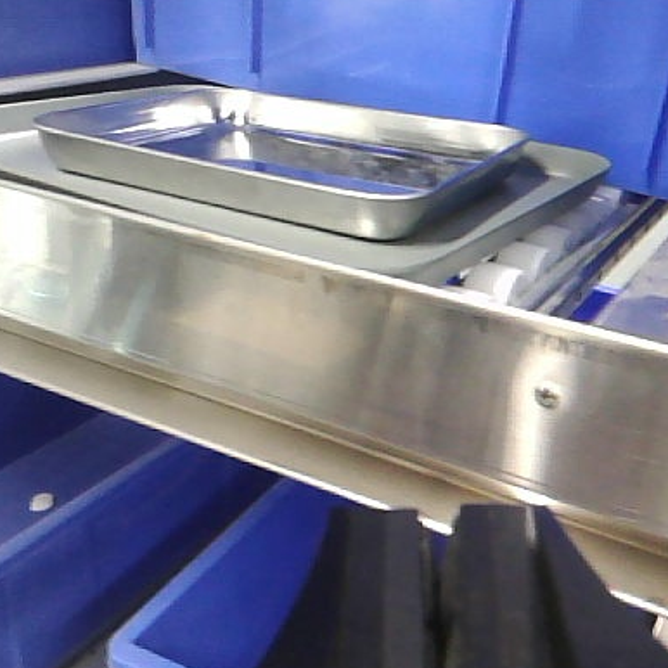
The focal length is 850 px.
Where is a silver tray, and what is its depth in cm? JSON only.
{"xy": [346, 170], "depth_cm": 56.9}
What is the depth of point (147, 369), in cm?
39.0
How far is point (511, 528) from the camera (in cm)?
10.6
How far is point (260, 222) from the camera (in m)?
0.410
